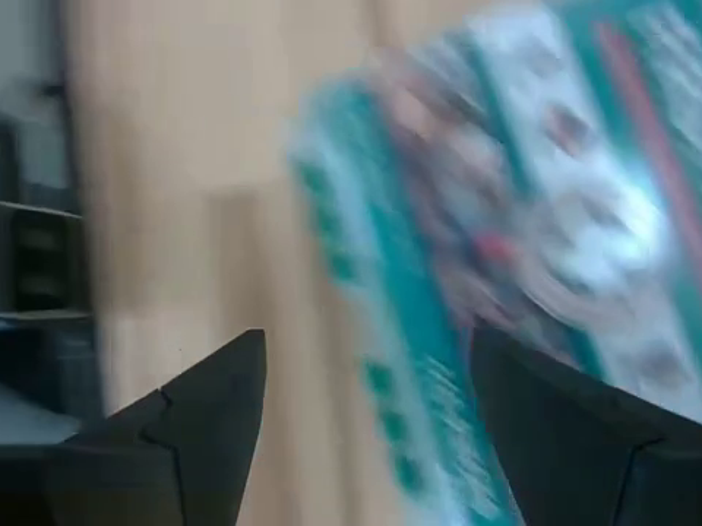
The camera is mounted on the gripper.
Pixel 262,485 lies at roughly 187 mm from the camera.
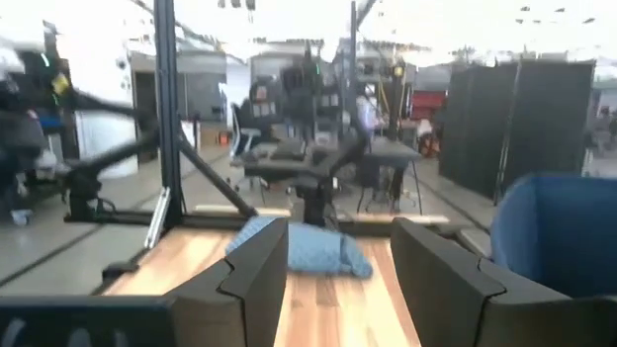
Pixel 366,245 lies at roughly 769 mm from the camera.
